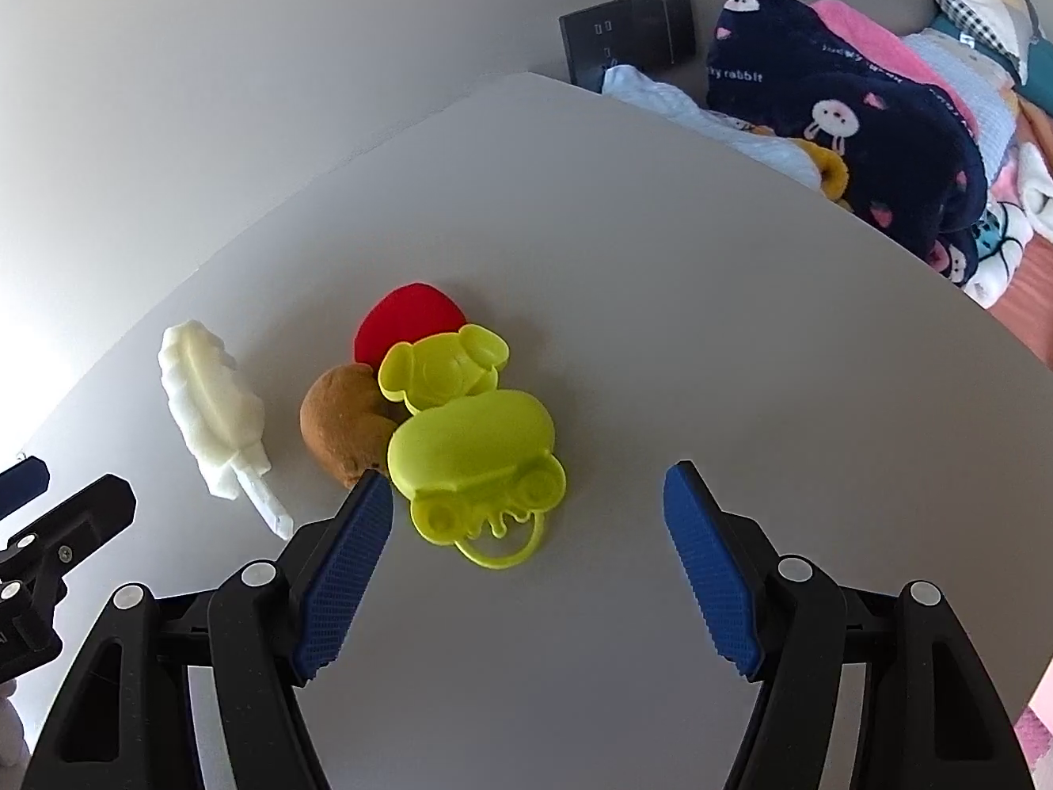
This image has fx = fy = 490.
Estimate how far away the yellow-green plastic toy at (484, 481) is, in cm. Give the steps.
Physical size: about 4.9 cm
Opposite edges: (410, 511), (553, 455)
Apparent size = sqrt((553 - 410)^2 + (511 - 455)^2) = 154 px
Distance = focal length * physical size / apparent size = 490 * 4.9 / 154 = 15.6 cm
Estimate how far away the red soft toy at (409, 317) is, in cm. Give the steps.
Physical size: about 4.3 cm
Opposite edges: (354, 346), (449, 298)
Apparent size = sqrt((449 - 354)^2 + (346 - 298)^2) = 106 px
Distance = focal length * physical size / apparent size = 490 * 4.3 / 106 = 19.9 cm
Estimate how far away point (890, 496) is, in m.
0.129
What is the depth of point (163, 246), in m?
0.273
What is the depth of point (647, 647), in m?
0.124
